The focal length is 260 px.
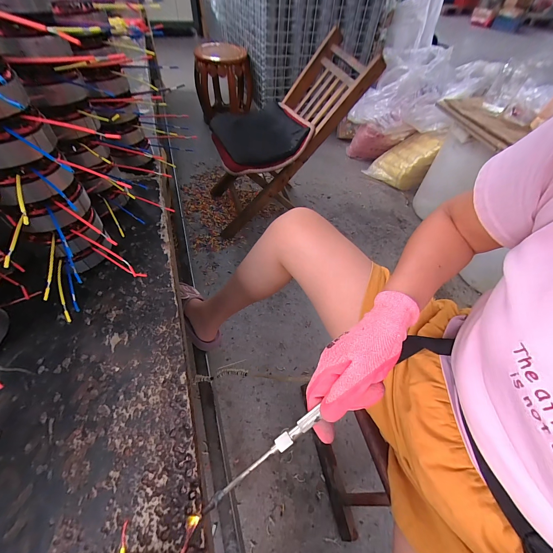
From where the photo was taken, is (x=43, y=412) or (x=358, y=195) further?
(x=358, y=195)

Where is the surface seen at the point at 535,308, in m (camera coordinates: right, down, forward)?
(0.177, 0.022, 0.177)

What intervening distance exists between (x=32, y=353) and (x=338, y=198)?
1286 mm

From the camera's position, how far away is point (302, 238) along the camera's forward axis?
1.518 feet

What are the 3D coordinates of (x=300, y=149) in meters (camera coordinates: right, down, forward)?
(0.082, -0.436, 0.891)

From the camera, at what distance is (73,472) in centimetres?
24.4

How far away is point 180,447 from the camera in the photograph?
0.850ft

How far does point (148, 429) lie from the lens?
10.51 inches

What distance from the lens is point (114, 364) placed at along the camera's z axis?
0.997ft

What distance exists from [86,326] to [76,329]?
0.037 feet

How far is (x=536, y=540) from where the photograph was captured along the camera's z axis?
22.2cm

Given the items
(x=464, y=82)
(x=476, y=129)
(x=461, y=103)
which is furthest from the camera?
(x=464, y=82)

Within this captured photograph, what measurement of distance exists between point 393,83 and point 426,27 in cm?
53.9

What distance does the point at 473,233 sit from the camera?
0.303 m

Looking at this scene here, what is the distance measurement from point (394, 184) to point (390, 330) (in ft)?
4.445

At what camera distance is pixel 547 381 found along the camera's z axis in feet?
0.545

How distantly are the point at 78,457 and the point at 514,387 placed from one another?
1.248ft

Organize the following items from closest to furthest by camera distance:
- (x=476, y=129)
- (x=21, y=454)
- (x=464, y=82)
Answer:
(x=21, y=454)
(x=476, y=129)
(x=464, y=82)

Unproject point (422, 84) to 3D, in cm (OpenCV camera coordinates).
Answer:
(68.6, -90.5, 121.9)

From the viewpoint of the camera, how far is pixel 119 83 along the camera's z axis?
0.435 meters

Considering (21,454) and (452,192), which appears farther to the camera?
(452,192)

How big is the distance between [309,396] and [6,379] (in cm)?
33.6
